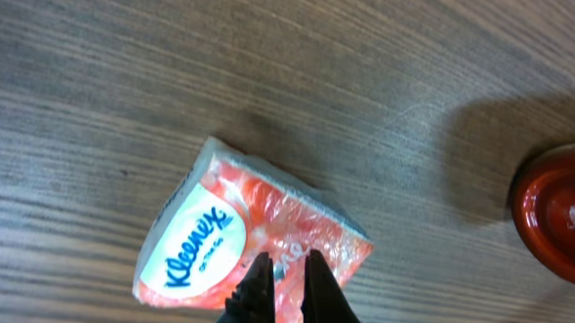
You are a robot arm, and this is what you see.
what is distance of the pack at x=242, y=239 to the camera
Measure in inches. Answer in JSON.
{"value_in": 4.3}
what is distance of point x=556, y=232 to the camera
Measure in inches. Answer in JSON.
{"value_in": 6.0}
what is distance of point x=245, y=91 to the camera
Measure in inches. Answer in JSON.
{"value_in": 4.6}
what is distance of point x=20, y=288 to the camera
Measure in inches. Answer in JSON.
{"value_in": 4.8}
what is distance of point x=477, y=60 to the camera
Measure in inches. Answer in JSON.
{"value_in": 5.5}
